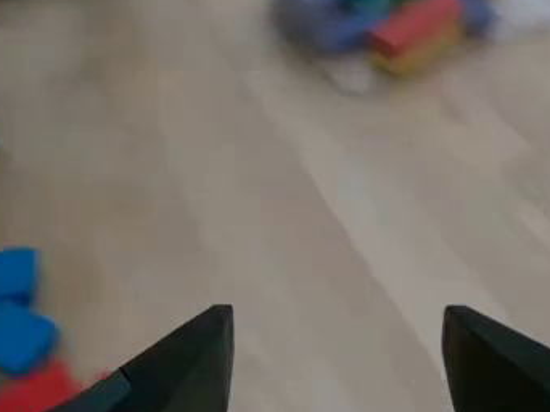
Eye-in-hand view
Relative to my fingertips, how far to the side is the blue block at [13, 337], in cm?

Left 14.9 cm

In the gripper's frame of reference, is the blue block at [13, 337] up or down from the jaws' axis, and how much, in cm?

Down 8.2 cm

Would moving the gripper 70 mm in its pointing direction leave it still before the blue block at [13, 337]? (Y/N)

Y

